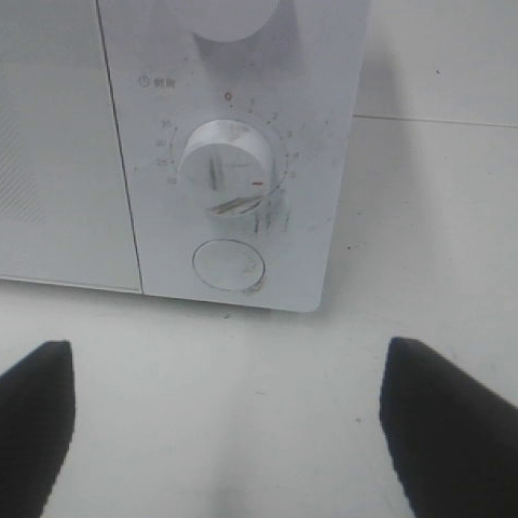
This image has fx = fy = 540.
Operator check: the microwave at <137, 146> left or right of TCP? Tell me briefly.

Left.

Robot, how far are your fingertips from the dial at <226, 162>? Tell me briefly.

About 4 in straight-line.

What is the distance that the fingertips are from the round button at <229, 264>? Tell me briefly.

Approximately 6 in.

Please report the up or down distance, in the wrist camera image, between the gripper's pointing line and the microwave. Tell me briefly.

1 in up in the wrist view.

what depth is the microwave at
Tell me briefly.

Around 9 in.

